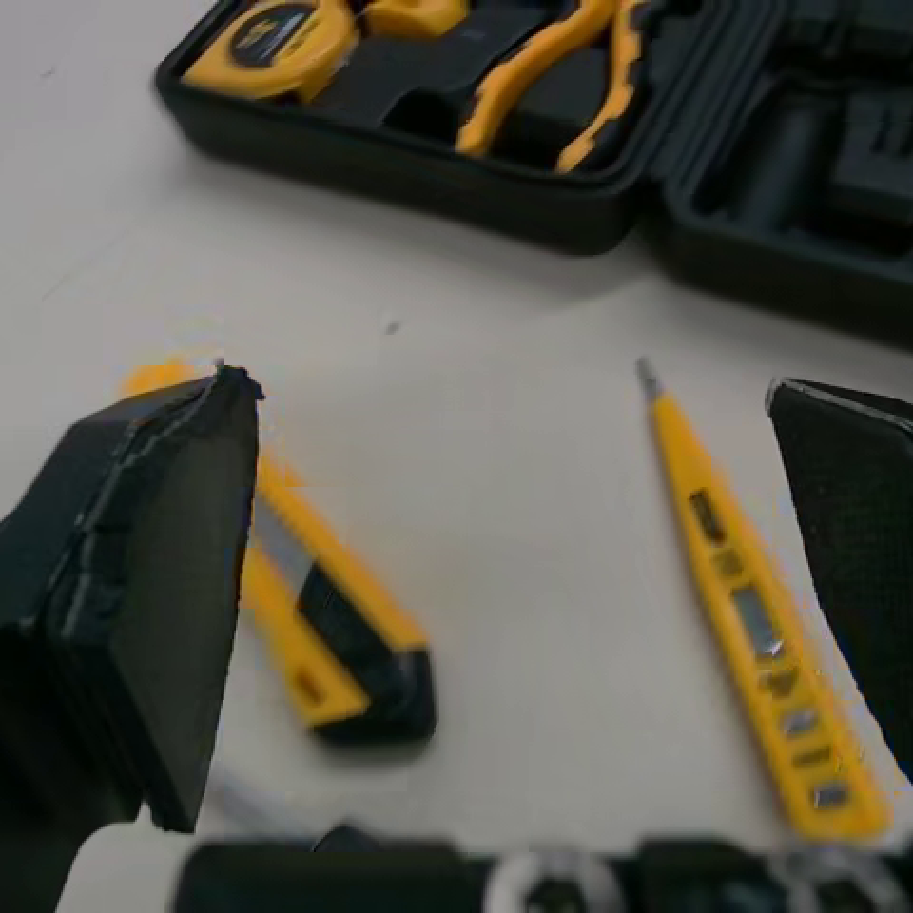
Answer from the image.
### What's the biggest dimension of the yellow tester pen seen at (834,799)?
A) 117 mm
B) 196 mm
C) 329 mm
A)

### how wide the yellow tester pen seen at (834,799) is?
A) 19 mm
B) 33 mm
A)

